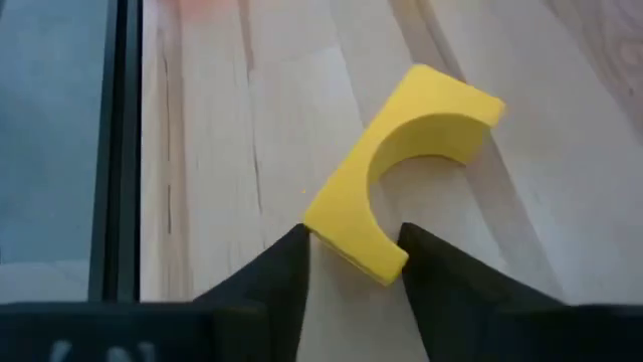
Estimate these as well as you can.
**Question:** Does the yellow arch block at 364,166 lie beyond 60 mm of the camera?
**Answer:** Yes

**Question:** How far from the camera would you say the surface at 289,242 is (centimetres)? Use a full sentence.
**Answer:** In this image, the depth of the surface at 289,242 is roughly 8.8 cm.

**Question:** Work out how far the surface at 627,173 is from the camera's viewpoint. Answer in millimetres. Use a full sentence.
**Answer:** In this image, the depth of the surface at 627,173 is roughly 99 mm.

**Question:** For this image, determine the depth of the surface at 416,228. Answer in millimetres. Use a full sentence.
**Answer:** From the lens, the surface at 416,228 is about 100 mm away.

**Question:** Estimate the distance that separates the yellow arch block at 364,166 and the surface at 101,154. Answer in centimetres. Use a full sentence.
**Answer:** The Euclidean distance from the yellow arch block at 364,166 to the surface at 101,154 measures 12.0 cm.

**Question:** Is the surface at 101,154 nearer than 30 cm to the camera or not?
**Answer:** Yes

